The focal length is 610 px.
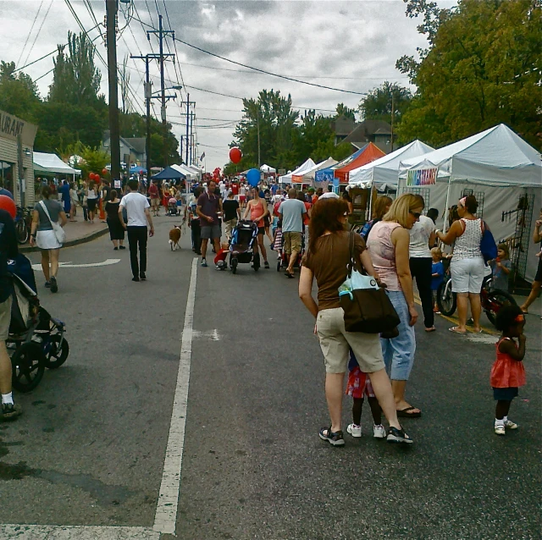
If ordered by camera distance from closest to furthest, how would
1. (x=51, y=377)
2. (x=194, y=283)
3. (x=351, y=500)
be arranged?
(x=351, y=500)
(x=51, y=377)
(x=194, y=283)

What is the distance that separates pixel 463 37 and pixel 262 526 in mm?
21515

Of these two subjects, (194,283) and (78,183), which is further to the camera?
(78,183)

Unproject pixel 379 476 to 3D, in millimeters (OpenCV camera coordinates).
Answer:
(675, 1285, 3771)

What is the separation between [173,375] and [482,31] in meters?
18.7

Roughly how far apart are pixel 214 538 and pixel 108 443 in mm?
1438

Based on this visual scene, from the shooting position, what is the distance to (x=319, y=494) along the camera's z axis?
3523 millimetres

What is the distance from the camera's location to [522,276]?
1184 centimetres

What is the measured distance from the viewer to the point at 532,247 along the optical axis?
12.0m

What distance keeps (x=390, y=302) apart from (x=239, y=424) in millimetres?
1488

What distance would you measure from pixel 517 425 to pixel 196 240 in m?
12.9

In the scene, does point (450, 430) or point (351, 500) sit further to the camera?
point (450, 430)

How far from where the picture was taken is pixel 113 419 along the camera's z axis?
4.68 meters

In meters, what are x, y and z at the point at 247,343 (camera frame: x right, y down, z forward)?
(-0.27, 0.86, 7.12)

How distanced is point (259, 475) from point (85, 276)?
8.93 meters

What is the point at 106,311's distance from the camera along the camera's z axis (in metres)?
8.73

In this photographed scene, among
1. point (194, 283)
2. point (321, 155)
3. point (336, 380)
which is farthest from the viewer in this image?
point (321, 155)

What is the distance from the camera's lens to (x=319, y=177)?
973 inches

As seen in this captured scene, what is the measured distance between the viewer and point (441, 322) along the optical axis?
8.66m

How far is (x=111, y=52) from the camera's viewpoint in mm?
21516

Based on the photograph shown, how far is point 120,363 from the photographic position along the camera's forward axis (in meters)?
6.17

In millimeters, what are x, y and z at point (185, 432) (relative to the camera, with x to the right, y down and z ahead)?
(-621, 1190, 4434)

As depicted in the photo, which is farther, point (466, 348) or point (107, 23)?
point (107, 23)
